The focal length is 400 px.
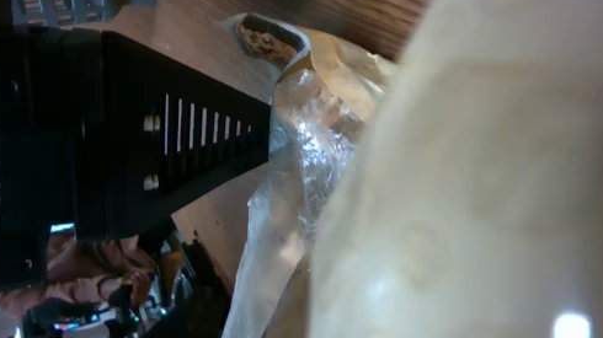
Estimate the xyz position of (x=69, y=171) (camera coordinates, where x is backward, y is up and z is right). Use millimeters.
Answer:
(-124, -1, -69)

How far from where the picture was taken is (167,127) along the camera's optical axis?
143 millimetres

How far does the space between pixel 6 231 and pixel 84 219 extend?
0.064 feet

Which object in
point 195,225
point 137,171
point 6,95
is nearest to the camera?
point 6,95

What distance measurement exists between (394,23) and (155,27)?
348 millimetres

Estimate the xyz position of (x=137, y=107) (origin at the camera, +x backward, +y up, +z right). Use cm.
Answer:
(-13.2, 2.0, -5.2)

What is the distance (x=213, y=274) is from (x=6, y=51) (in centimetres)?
34.8

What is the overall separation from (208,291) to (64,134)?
0.33 metres

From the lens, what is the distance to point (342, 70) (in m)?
0.15

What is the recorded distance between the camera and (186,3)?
1.021 feet

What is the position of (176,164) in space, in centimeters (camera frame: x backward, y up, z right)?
(-15.0, 0.2, -4.5)

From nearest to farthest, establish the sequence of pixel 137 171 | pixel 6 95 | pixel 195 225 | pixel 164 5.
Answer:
pixel 6 95 → pixel 137 171 → pixel 164 5 → pixel 195 225

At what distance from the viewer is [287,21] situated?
0.19m

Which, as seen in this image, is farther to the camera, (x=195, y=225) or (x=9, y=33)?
(x=195, y=225)

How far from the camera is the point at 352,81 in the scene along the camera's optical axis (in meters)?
0.15

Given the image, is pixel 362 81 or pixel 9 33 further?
pixel 362 81

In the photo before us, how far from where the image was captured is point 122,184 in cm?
13.6

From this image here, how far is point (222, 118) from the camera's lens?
157mm

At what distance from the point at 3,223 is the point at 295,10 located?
0.443ft

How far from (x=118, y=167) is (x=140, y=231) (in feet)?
0.08

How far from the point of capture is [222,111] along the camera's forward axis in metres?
0.15

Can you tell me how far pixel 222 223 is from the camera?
14.32 inches
